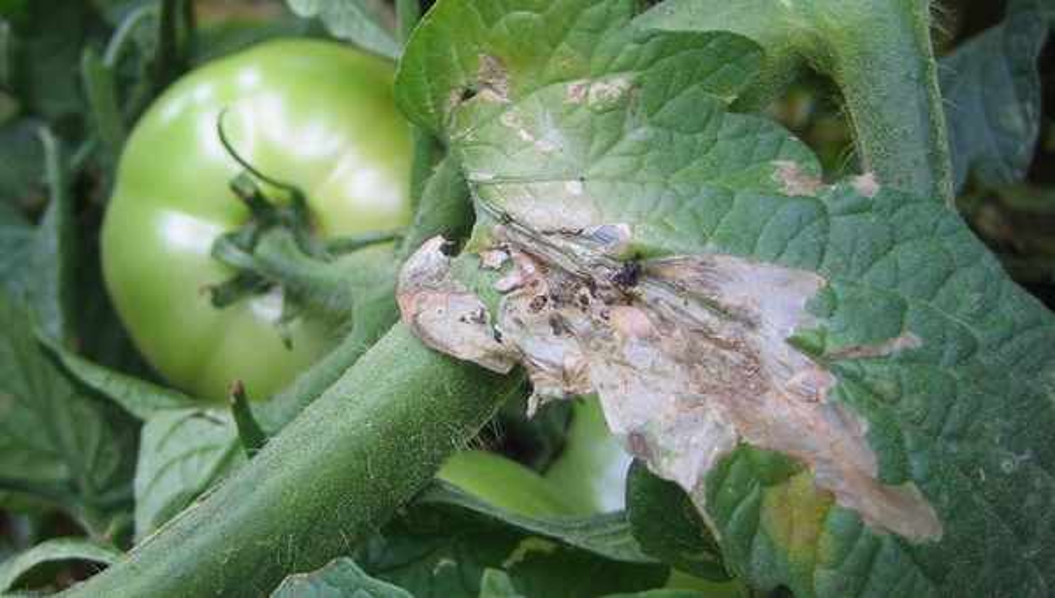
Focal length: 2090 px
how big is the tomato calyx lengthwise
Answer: 0.040m.
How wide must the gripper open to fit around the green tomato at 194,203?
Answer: 0.066m.
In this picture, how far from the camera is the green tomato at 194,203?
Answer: 0.372m.
